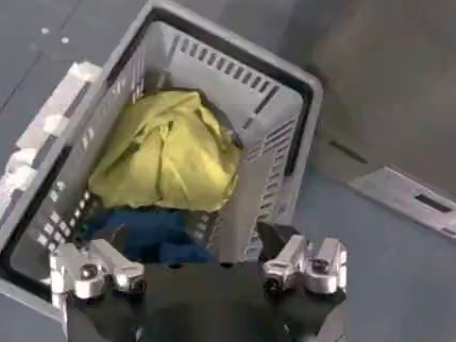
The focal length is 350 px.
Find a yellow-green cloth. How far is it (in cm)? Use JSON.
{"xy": [166, 167], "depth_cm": 52.2}
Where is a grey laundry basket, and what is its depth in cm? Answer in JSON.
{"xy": [175, 53], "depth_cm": 57.8}
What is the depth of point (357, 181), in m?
0.69
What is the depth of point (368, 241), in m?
0.67
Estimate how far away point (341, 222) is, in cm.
67.9
